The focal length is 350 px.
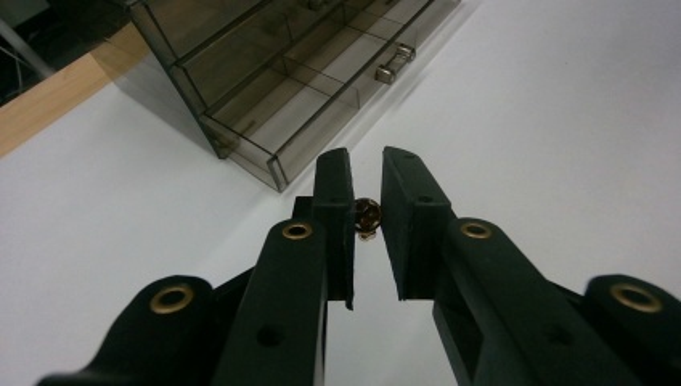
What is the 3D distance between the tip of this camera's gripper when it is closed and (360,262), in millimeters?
78

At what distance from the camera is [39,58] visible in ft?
4.18

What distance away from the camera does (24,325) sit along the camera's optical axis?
18.6 centimetres

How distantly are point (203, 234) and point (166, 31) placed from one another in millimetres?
107

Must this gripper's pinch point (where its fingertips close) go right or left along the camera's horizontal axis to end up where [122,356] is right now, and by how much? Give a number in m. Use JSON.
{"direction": "left", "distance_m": 0.040}

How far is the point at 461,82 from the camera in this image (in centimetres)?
24.2

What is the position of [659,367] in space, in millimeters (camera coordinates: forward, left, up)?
(48, -44, -24)

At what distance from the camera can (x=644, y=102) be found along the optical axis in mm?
214

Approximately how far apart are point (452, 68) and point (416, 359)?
196 mm

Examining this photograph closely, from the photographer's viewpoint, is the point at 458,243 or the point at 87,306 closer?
the point at 458,243

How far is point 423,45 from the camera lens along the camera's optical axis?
0.27 meters

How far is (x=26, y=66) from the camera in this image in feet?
4.37

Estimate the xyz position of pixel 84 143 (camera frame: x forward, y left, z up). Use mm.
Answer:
(253, 188, 36)

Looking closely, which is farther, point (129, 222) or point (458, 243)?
point (129, 222)

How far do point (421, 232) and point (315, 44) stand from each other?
0.21 metres

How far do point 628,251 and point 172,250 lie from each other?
0.24m

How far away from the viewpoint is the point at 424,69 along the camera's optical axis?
25.4 cm

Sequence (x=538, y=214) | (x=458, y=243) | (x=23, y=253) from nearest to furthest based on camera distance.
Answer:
(x=458, y=243)
(x=538, y=214)
(x=23, y=253)

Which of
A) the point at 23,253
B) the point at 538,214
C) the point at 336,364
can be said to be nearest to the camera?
the point at 336,364

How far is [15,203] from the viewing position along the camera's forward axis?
232 millimetres

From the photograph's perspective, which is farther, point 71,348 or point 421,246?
point 71,348

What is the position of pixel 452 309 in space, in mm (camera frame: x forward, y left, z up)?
(79, -25, -26)

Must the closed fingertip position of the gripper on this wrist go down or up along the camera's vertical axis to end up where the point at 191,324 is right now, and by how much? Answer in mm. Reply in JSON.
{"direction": "down", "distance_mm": 19}

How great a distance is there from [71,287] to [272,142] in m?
0.14

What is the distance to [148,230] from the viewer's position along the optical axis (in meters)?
0.21

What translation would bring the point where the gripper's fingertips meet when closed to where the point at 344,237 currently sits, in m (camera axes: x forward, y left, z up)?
(-0.031, 0.009, -0.008)

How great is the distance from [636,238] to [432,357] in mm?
118
